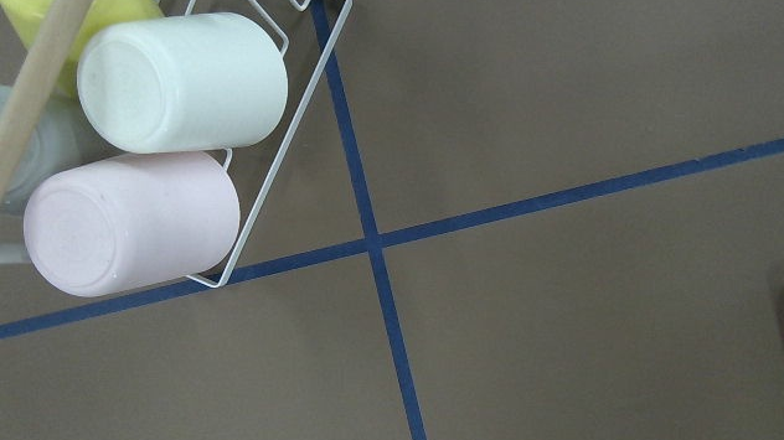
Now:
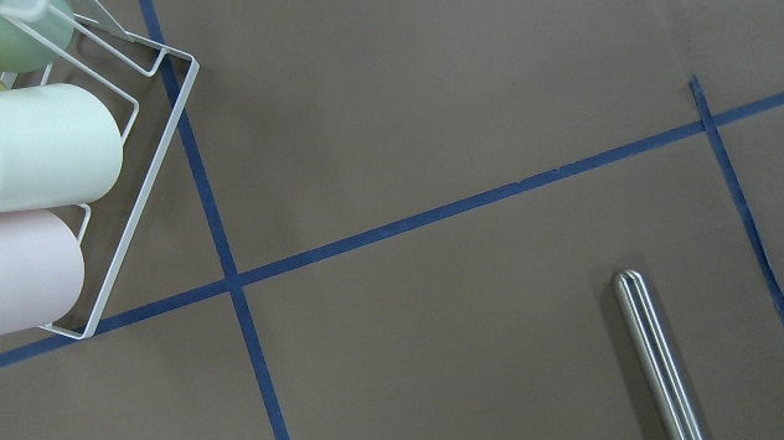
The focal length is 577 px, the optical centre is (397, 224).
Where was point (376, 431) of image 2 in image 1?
[513, 416]
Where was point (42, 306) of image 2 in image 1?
[198, 257]
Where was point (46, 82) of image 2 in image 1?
[191, 11]
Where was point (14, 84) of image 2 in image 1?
[161, 11]
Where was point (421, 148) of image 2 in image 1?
[590, 112]
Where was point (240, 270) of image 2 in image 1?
[380, 231]
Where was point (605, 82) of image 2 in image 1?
out of view
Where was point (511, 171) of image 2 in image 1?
[691, 147]
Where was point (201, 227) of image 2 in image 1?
[343, 180]
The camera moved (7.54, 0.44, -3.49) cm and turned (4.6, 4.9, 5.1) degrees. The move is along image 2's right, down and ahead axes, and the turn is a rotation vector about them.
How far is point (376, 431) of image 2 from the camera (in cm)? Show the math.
In image 1: (513, 416)
Lens distortion: small
With the camera's turn undone = (513, 416) rotated by (-4.6, -4.9, -5.1) degrees = (484, 456)
Parallax in x = 484 - 376 = 108 px
Pixels from centre = 484 - 397 = 87 px
Depth = (focal length · move right - pixels from centre · move ahead) / parallax = (577 · 7.54 - 87 · (-3.49)) / 108 = (4350.58 - (-303.63)) / 108 = 4654.21 / 108 = 43.1 cm
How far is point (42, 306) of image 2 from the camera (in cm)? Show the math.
In image 1: (198, 257)
Lens distortion: small
With the camera's turn undone = (198, 257) rotated by (-4.6, -4.9, -5.1) degrees = (145, 326)
Parallax in x = 145 - 42 = 103 px
Pixels from centre = 145 - 397 = -252 px
Depth = (focal length · move right - pixels from centre · move ahead) / parallax = (577 · 7.54 - (-252) · (-3.49)) / 103 = (4350.58 - 879.48) / 103 = 3471.1 / 103 = 33.7 cm
